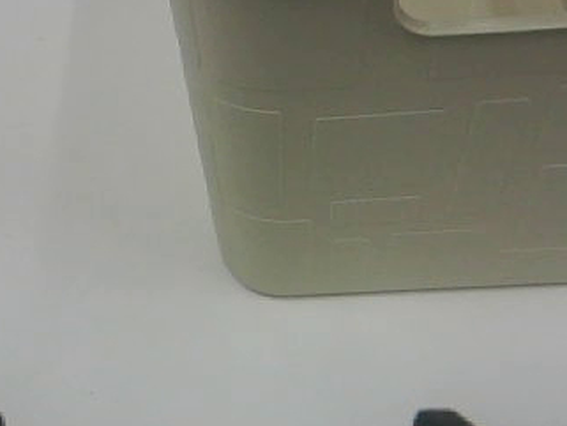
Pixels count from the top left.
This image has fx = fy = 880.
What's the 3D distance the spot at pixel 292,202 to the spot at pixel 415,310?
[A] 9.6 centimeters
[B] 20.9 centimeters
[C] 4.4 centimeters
A
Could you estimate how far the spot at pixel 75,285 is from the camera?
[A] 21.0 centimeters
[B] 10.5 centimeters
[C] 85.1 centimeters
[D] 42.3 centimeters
D
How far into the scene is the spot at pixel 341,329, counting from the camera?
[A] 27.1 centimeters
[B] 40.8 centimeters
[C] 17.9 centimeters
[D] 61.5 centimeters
B
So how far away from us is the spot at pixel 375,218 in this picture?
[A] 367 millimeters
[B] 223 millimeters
A
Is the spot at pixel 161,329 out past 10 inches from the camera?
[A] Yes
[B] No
A
